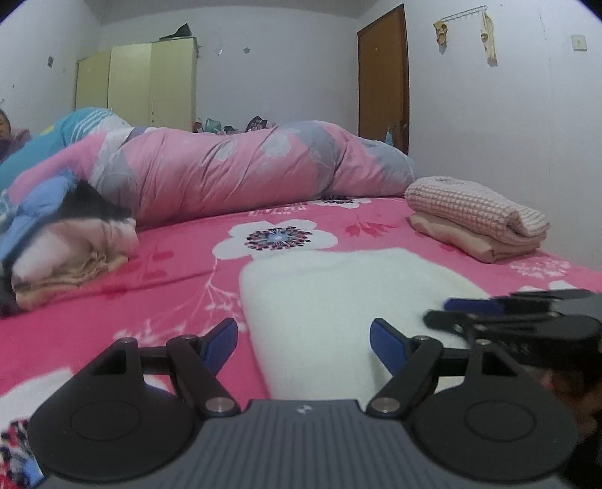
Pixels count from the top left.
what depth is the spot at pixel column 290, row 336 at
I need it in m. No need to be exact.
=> ~0.19 m
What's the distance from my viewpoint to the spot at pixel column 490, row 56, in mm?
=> ~982 mm
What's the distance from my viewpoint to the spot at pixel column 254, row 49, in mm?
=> ~2026 mm
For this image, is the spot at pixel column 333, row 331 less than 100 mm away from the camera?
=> No
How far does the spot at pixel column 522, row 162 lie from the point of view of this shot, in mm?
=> ~1026 mm
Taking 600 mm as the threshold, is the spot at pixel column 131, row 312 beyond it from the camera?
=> No
